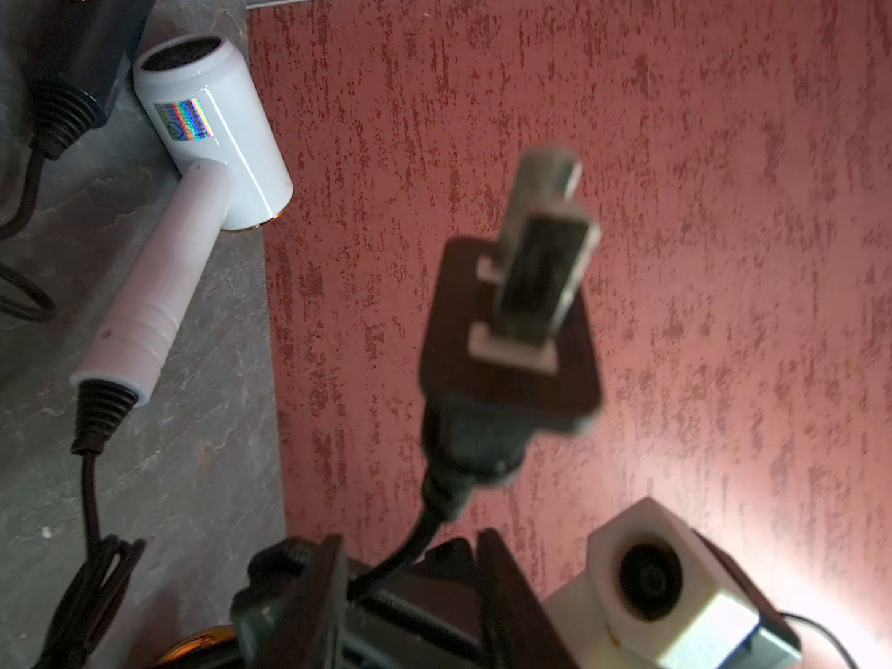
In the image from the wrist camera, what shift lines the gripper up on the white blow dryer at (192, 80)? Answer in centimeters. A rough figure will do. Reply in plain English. 14 cm to the left and 9 cm up.
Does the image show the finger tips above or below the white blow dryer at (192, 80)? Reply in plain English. In the image, the finger tips are below the white blow dryer at (192, 80).
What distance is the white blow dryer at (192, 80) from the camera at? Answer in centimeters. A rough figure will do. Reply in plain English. 26 cm or so.
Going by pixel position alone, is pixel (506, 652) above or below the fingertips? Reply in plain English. In the camera image, pixel (506, 652) is below the fingertips.
